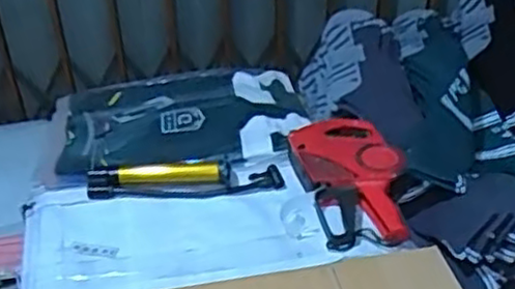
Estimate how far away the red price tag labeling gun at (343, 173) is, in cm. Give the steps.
Edges: (287, 136), (406, 240)
Actual size ~ 20.0 cm
Apparent size = sqrt((406 - 287)**2 + (240 - 136)**2) = 158 px
Focal length ~ 720 px
Depth = focal length * actual size / apparent size = 720 * 20.0 / 158 = 91.1 cm
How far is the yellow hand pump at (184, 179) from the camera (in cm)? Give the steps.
Edges: (87, 184), (282, 175)
Actual size ~ 25.8 cm
Apparent size = sqrt((282 - 87)**2 + (184 - 175)**2) = 195 px
Depth = focal length * actual size / apparent size = 720 * 25.8 / 195 = 95.3 cm
